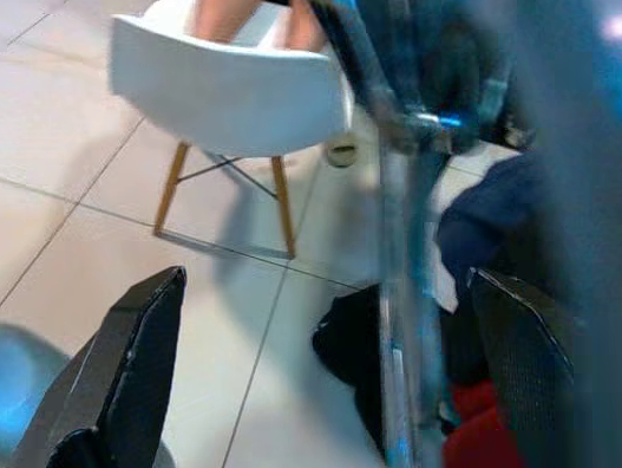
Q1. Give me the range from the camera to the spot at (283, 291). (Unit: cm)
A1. Approximately 114.7 cm

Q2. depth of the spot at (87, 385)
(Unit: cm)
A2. Approximately 7.3 cm

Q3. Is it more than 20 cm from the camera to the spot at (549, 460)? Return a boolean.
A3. False

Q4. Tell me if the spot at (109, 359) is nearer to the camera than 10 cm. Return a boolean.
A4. True

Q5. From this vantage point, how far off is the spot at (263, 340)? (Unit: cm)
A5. Approximately 105.0 cm

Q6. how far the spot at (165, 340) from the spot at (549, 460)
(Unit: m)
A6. Approximately 0.068 m

